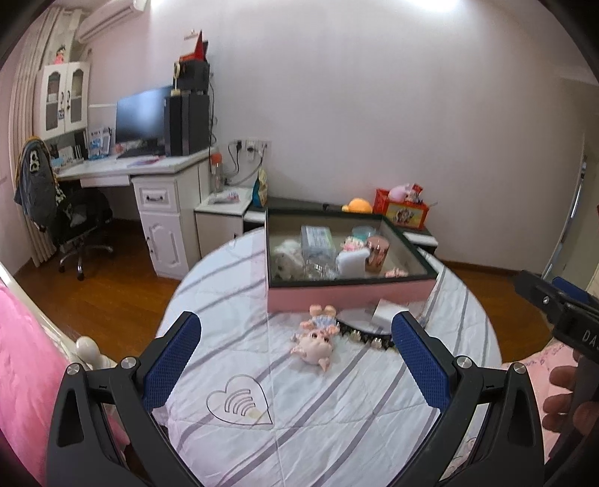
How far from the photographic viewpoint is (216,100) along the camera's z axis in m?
1.232

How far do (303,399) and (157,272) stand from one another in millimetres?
1436

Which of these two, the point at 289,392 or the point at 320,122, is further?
the point at 320,122

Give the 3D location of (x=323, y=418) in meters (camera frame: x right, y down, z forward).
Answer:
(0.031, 0.178, 0.190)

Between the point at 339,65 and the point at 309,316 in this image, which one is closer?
the point at 309,316

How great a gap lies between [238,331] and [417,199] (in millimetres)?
1495

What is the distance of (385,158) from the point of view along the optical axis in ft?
4.457

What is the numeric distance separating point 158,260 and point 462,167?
220.1 centimetres

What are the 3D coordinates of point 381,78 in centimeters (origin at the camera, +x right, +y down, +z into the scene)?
(54.8, -104.9, 108.4)

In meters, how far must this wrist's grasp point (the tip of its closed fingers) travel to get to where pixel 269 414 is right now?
0.151

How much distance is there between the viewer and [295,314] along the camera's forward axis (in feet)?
1.044

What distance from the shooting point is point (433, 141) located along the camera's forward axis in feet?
4.084

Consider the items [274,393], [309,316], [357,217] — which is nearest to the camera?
[274,393]

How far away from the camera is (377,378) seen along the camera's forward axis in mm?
233

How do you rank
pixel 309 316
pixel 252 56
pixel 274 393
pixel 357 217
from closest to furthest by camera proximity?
pixel 274 393 < pixel 309 316 < pixel 357 217 < pixel 252 56

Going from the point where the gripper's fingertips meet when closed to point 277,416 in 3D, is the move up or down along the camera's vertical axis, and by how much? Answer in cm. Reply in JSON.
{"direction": "down", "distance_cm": 13.8}

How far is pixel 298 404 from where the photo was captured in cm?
20.3

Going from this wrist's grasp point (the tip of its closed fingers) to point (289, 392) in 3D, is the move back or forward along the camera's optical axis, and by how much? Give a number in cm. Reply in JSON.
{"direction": "forward", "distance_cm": 8.4}

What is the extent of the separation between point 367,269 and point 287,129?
1.210m

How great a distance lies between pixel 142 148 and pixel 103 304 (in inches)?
42.85

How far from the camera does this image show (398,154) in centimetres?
133.0

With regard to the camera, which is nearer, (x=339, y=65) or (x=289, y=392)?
(x=289, y=392)

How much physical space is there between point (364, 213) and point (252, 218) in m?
0.840

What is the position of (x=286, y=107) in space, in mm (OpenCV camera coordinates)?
(-44, -865, 1247)

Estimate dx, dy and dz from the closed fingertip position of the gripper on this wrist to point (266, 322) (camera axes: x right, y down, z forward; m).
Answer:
(-0.037, 0.068, 0.168)

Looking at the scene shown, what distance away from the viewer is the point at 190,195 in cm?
117.2

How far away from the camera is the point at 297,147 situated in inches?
54.23
